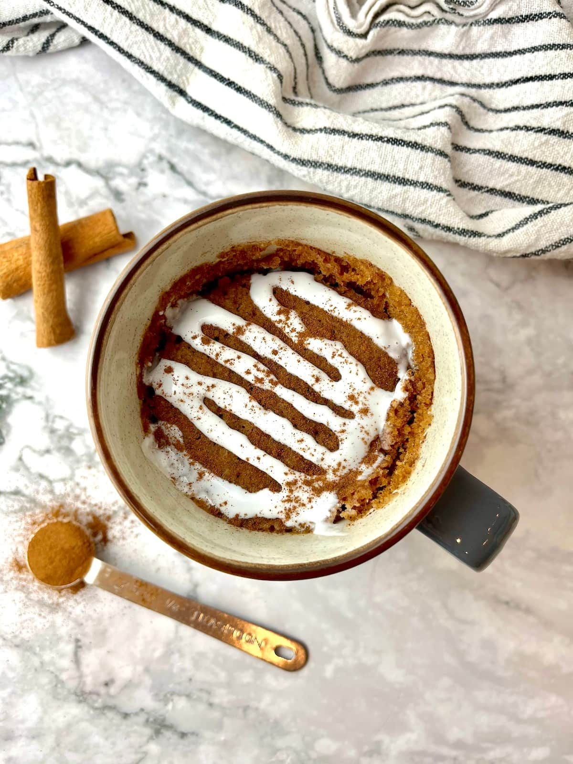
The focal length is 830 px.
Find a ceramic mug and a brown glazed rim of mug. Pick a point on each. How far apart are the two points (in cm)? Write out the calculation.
Ceramic mug: pixel (441, 445), depth ≈ 22.2 cm
Brown glazed rim of mug: pixel (438, 478), depth ≈ 21.2 cm
Difference in the image plane ≈ 0.8 cm
Depth difference = 22.2 − 21.2 = 1.0 cm
Straight-line distance = √(difference in the image plane² + depth difference²) = √(0.8² + 1.0²) = 1.3 cm
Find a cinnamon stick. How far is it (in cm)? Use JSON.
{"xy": [47, 262], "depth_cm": 24.7}
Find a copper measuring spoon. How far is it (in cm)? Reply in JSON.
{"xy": [174, 605], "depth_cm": 25.9}
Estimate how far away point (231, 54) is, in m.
0.245
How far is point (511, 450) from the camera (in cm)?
26.4
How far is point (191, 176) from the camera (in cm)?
26.1
